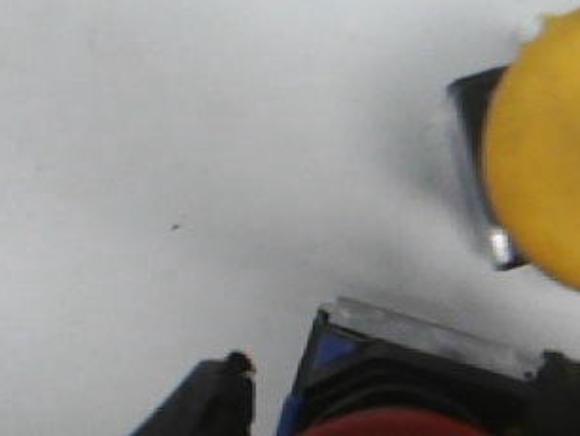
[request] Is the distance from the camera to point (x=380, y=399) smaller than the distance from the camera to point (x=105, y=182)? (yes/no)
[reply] yes
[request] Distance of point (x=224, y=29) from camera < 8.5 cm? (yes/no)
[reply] no
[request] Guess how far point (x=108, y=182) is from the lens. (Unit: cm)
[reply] ~19.1 cm
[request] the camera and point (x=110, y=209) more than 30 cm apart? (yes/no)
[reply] no
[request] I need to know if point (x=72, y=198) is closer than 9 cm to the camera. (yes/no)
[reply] no
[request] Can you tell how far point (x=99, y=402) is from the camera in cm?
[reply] ~19.4 cm
